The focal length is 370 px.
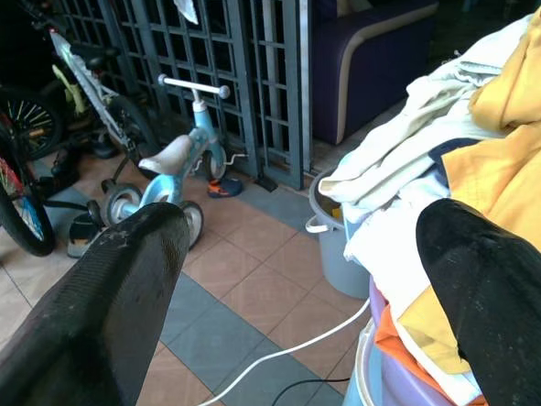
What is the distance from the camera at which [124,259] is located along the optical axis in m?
0.07

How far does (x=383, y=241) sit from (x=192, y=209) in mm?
929

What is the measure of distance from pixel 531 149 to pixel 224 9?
1155mm

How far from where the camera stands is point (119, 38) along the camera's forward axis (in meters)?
1.61

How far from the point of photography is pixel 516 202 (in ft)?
0.73

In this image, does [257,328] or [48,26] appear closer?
[257,328]

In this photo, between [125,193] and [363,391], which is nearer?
[363,391]

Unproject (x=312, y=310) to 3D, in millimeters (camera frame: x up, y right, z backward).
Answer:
(-295, 115, -1013)

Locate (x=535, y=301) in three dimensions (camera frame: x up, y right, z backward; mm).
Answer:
(-17, 46, -62)

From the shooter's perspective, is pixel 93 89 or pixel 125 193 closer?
pixel 125 193

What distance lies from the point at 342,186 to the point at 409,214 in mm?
91

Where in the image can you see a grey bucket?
(338, 252)

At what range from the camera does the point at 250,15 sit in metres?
1.17

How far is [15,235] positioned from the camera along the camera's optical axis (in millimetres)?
1077

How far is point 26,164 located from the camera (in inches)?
49.90

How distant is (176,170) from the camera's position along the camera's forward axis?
123.1cm

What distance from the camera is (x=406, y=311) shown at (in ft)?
0.85
